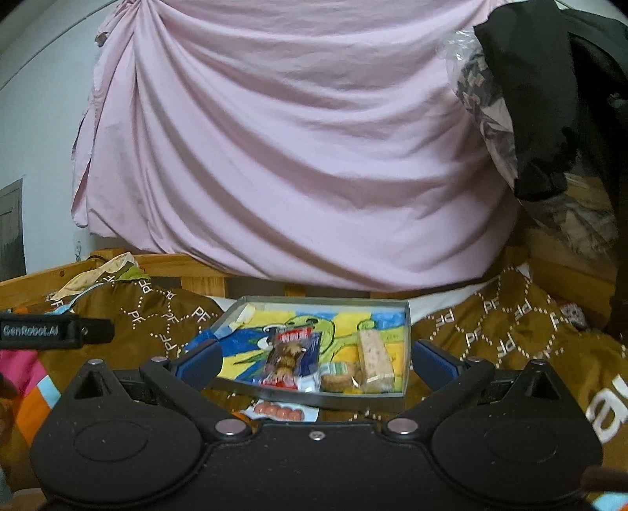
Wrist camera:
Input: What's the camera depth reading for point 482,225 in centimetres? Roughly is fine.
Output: 57
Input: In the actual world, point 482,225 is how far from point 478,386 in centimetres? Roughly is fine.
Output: 61
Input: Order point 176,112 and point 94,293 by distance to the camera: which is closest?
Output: point 94,293
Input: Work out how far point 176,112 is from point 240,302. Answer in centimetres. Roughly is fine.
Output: 48
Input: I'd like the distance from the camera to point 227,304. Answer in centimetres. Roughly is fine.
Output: 61
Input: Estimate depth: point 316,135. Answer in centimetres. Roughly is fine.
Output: 61
